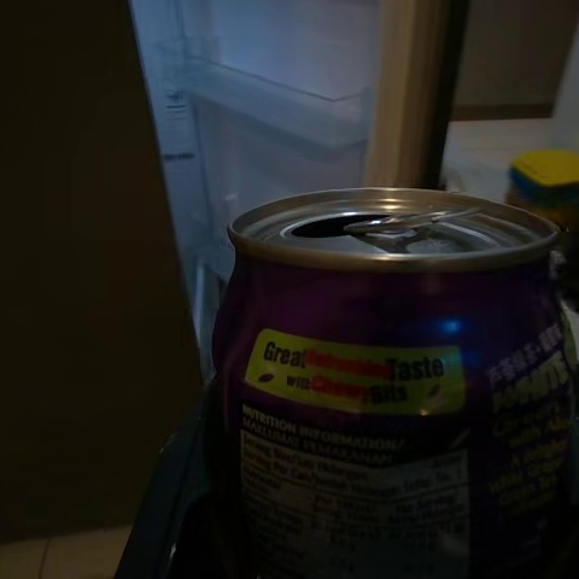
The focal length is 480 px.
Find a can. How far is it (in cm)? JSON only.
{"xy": [392, 355], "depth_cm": 5.7}
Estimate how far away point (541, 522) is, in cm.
6.5
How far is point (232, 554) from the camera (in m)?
0.07
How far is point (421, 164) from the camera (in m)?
0.61
